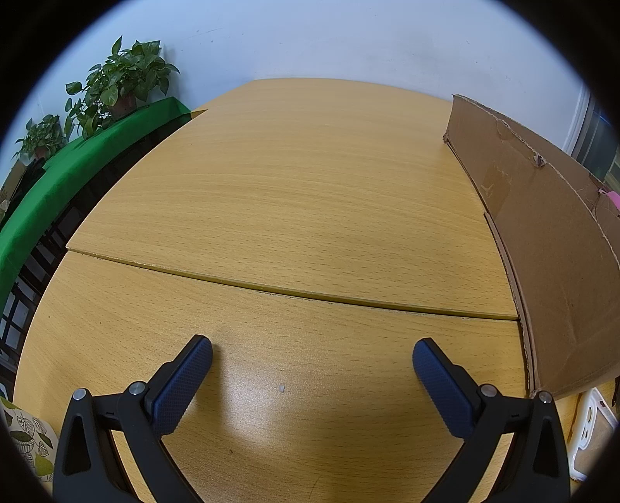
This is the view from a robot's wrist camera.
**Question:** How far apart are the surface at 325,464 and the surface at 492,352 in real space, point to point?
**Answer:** The distance is about 116 mm.

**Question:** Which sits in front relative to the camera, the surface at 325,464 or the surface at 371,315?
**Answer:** The surface at 325,464.

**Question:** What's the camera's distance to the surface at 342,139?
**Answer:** Looks like 260 mm.

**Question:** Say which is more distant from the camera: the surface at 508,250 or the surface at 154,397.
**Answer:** The surface at 508,250 is deeper.

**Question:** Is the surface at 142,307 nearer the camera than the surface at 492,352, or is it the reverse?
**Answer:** The surface at 492,352, it seems.

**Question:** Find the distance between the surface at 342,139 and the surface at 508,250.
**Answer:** The distance is about 221 mm.

